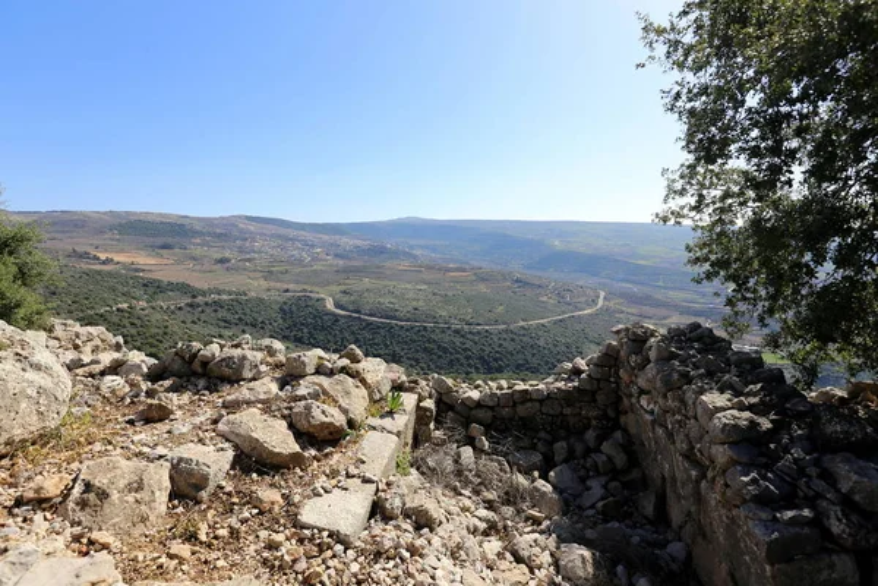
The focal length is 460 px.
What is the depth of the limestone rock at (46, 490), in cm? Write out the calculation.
Endpoints: (20, 495), (71, 483)
Physical span ≈ 37.9 cm
Apparent span = √((71 − 20)² + (495 − 483)²) = 52 px
Depth = focal length × physical span / apparent span = 460 × 37.9 / 52 = 335.3 cm
